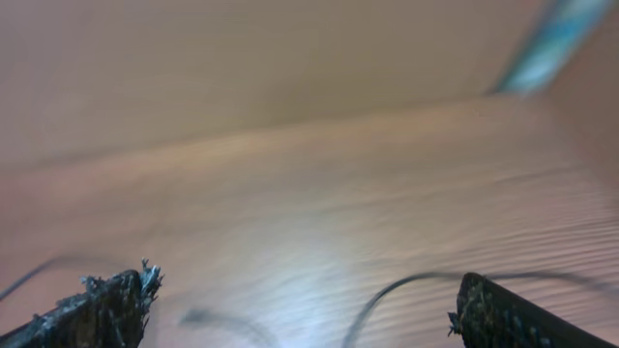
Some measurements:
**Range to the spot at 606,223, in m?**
0.449 metres.

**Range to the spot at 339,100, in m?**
0.504 metres.

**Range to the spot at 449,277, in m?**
0.416 metres.

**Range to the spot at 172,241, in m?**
0.461 metres.

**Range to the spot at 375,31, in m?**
0.415 metres.

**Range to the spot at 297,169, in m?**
0.525 metres.

